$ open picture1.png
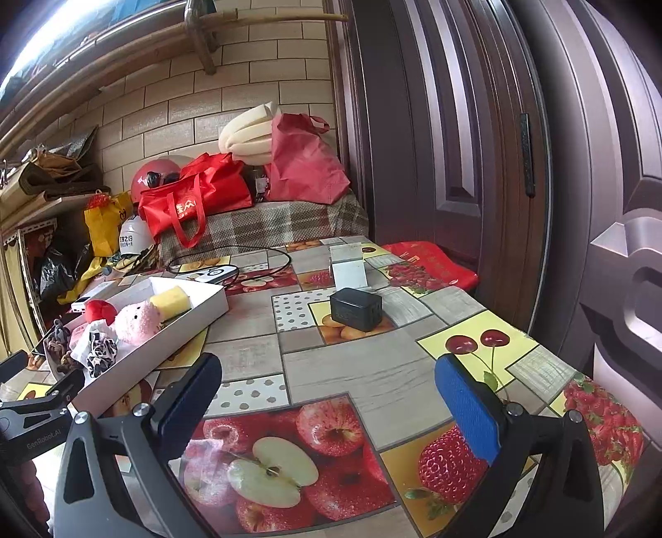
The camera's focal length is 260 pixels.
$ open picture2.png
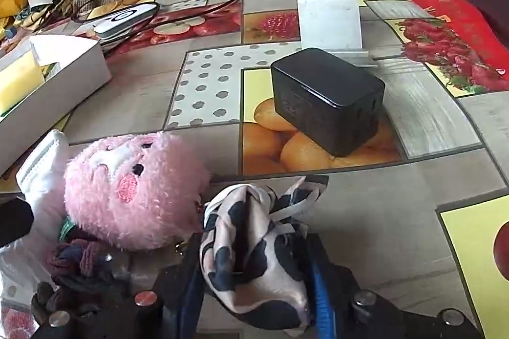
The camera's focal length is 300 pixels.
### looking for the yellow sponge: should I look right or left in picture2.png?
left

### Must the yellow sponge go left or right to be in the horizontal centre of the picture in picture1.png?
right

